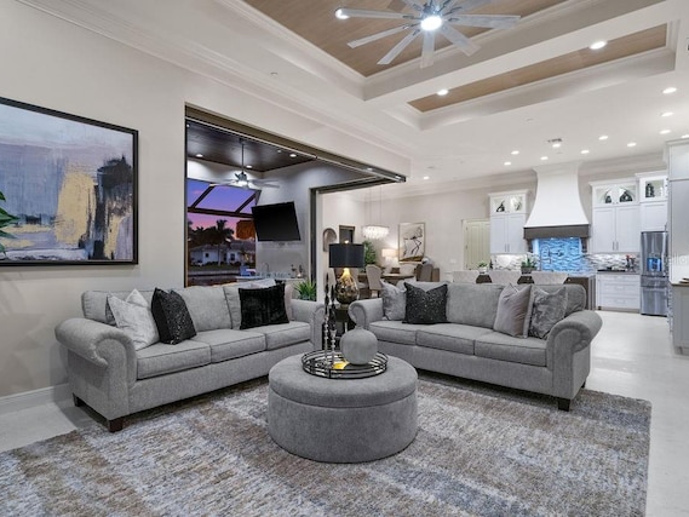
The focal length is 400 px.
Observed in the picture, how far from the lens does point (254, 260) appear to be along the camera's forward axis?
9621mm

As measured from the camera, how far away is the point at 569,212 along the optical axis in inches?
351

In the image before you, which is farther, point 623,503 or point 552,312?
point 552,312

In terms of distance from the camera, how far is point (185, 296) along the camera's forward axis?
368 centimetres

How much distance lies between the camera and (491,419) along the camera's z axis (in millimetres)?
2911

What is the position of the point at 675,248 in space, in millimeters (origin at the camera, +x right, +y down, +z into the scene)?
(5038, -147, 6155)

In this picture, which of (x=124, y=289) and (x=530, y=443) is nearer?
(x=530, y=443)

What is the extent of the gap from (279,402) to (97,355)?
124cm

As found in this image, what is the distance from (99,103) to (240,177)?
4.03 meters

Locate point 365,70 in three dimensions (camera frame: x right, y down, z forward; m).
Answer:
(0.25, -2.35, 4.96)

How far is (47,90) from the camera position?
3166 millimetres

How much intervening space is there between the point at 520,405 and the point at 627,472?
102 cm

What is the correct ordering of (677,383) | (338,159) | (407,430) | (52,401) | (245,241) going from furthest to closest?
(245,241) > (338,159) > (677,383) > (52,401) > (407,430)

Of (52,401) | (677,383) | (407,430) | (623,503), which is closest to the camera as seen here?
(623,503)

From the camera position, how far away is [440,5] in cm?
315

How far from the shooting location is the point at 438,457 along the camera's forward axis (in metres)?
2.34

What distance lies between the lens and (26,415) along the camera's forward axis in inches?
115

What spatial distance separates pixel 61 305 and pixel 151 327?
0.82 m

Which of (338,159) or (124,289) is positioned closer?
(124,289)

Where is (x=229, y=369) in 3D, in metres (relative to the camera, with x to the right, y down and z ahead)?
(-0.97, 0.94, 3.32)

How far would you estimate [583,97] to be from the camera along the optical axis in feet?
17.1

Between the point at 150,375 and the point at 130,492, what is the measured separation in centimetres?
96

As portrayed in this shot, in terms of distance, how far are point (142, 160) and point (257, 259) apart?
18.1ft
